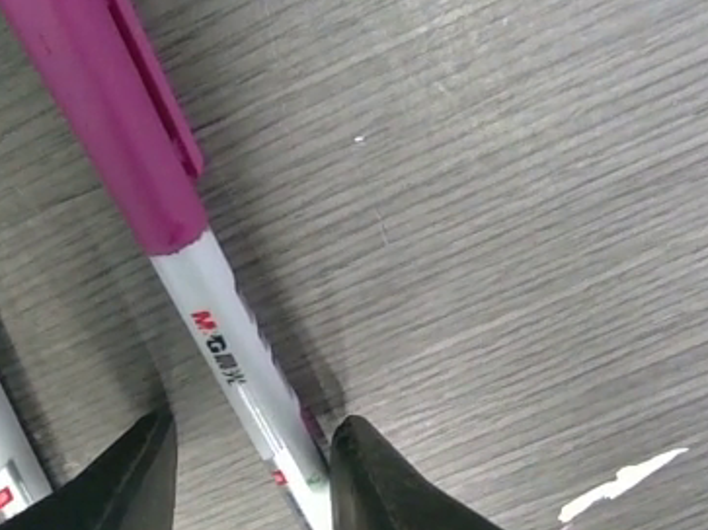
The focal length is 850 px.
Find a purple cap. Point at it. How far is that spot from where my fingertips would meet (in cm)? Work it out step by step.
Where the fingertips would meet: at (248, 434), depth ≈ 14.9 cm
Purple cap: at (65, 4), depth ≈ 10.1 cm
Ahead = object depth − fingertip depth = 10.1 − 14.9 = -4.8 cm
Right of the fingertips ≈ -2.1 cm
Down from the fingertips ≈ -5.7 cm
Distance = √(ahead² + right² + down²) = √((-4.8)² + (-2.1)² + (-5.7)²) = 7.7 cm
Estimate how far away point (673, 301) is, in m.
0.148
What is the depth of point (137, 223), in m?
0.118
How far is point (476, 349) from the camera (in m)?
0.149
